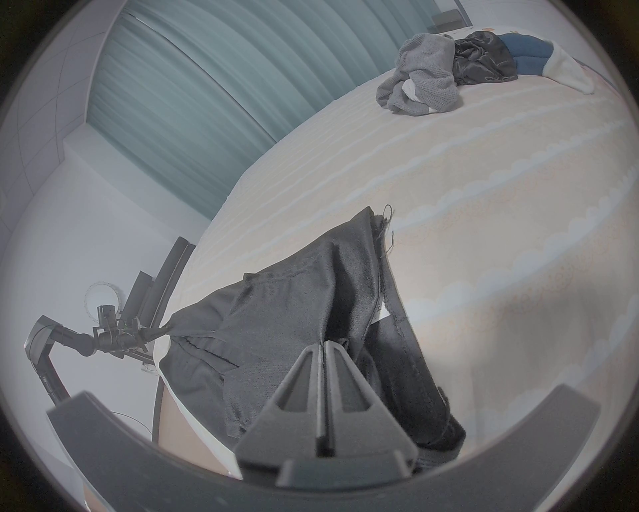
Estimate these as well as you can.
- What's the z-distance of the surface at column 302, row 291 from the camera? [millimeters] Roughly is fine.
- 155 millimeters
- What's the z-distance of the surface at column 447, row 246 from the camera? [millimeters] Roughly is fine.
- 107 millimeters
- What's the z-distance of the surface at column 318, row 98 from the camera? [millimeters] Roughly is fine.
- 1022 millimeters
